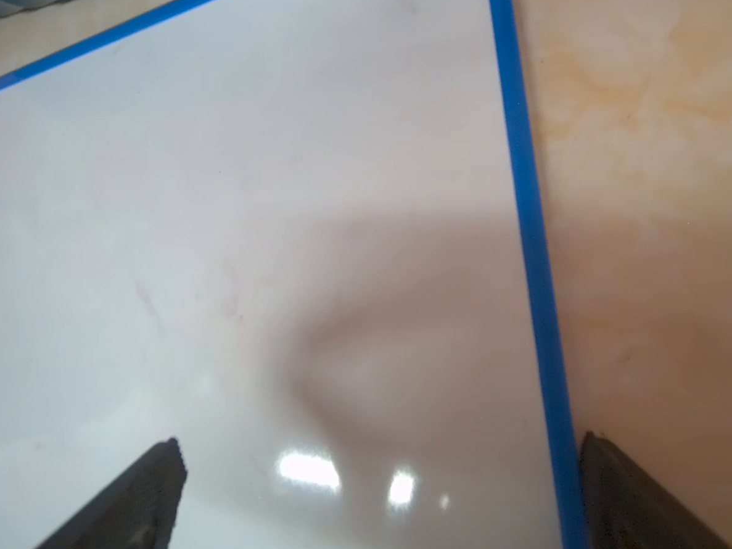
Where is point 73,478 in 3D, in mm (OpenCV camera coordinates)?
(-108, 70, 161)

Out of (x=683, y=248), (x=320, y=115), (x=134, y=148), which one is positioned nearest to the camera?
(x=683, y=248)

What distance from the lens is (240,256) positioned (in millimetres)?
135

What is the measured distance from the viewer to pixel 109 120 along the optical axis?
6.22 inches

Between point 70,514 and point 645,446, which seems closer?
point 645,446

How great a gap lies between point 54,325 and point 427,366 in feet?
0.488

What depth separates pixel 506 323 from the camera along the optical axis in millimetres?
107

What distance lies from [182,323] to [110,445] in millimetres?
52

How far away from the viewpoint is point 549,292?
0.337 feet

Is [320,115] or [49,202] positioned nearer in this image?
[320,115]

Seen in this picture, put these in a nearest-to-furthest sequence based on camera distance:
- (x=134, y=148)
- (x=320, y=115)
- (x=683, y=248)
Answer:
(x=683, y=248) → (x=320, y=115) → (x=134, y=148)

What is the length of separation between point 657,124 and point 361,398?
0.099 metres

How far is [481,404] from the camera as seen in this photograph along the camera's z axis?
0.109m

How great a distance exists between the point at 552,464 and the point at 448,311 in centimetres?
4.1

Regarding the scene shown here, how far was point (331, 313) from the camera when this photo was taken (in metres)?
0.124

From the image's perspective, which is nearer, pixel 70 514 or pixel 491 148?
pixel 491 148

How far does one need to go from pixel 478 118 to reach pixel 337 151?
41 millimetres

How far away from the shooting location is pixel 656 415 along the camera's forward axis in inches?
3.75

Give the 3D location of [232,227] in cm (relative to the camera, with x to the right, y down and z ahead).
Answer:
(-4.4, -1.5, 13.6)

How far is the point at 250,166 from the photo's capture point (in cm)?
13.3

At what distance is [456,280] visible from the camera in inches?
4.36

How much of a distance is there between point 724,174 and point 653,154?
14 mm

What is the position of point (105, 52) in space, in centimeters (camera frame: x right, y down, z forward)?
(-10.4, -8.3, 16.0)
